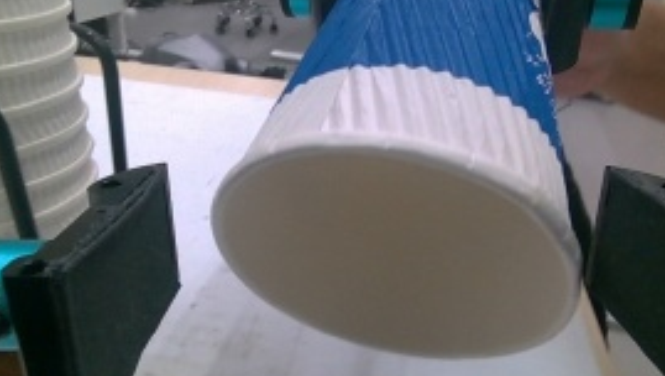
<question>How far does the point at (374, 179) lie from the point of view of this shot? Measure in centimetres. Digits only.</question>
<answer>9</answer>
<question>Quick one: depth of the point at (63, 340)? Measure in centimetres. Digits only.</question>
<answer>7</answer>
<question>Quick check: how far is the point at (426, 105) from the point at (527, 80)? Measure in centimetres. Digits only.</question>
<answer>3</answer>
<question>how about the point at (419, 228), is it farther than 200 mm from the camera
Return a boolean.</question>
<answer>False</answer>
